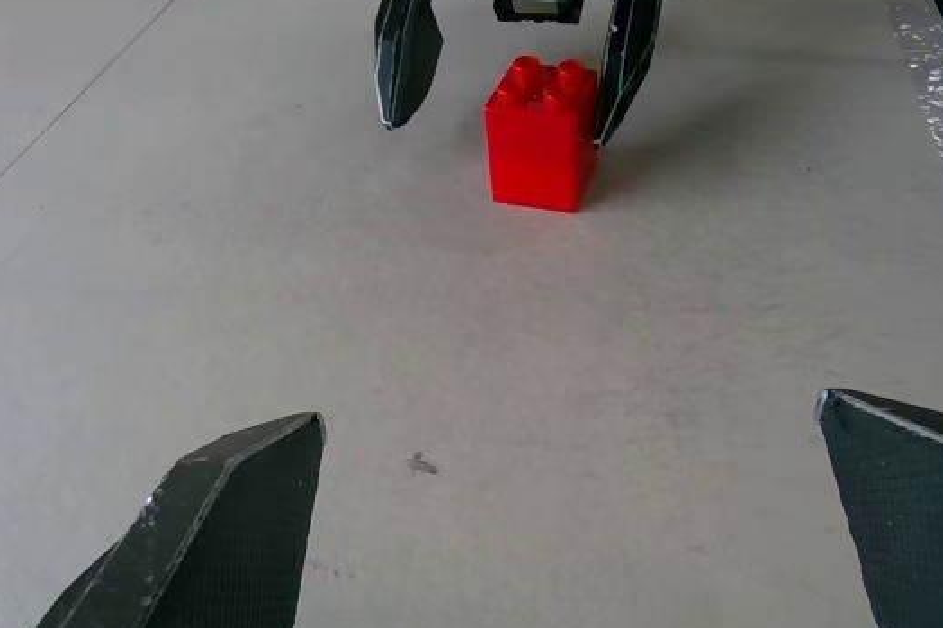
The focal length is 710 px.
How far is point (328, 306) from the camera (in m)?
0.232
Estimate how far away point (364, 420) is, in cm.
20.2
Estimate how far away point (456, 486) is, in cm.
18.5
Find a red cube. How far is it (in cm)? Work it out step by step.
Position in the image: (540, 110)
Opposite edges: (541, 62), (541, 206)
Size in the image = 206 − 62 = 144 px
Real size ≈ 4.7 cm
Depth = focal length × real size / size in the image = 710 × 4.7 / 144 = 23.2 cm
